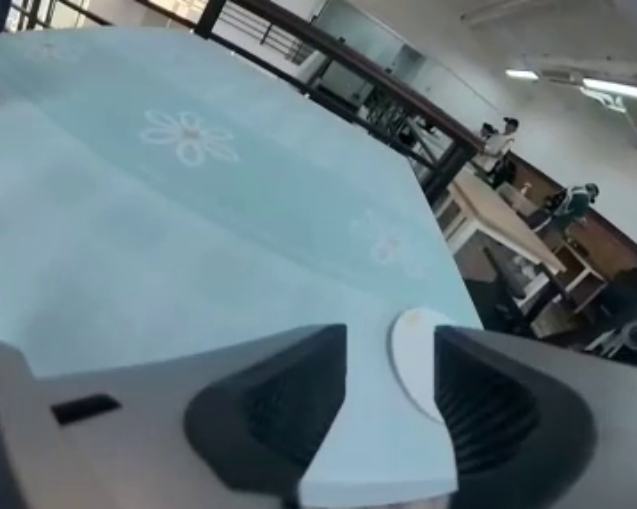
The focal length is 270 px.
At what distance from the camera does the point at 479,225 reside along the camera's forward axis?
1052 millimetres

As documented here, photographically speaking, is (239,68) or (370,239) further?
(239,68)

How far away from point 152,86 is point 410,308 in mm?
575

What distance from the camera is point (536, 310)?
1.10m

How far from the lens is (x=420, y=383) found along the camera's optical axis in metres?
0.27

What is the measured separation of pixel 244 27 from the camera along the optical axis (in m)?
5.31

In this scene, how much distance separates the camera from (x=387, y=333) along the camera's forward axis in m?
0.30

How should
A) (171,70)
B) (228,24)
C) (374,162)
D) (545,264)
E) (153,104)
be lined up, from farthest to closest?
1. (228,24)
2. (545,264)
3. (374,162)
4. (171,70)
5. (153,104)

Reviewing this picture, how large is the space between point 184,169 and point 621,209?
15.995ft

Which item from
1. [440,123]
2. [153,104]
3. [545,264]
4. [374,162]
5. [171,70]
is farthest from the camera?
[545,264]

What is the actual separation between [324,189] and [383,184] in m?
0.23

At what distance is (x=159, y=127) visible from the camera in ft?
1.15

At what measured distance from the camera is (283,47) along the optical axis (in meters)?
5.57

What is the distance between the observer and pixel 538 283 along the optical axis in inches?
49.59

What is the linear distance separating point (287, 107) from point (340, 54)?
0.42 meters

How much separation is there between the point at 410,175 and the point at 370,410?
0.75 metres

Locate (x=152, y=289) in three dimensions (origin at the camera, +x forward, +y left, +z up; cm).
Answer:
(21.8, 13.7, -3.3)

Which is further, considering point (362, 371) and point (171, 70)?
point (171, 70)

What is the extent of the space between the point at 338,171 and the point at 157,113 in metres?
0.36

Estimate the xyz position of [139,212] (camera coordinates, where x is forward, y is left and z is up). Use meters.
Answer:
(0.256, 0.181, 0.034)

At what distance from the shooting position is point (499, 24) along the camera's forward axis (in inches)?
126.01

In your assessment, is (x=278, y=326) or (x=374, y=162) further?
(x=374, y=162)

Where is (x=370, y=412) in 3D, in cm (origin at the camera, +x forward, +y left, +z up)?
(22.9, -4.0, -14.2)
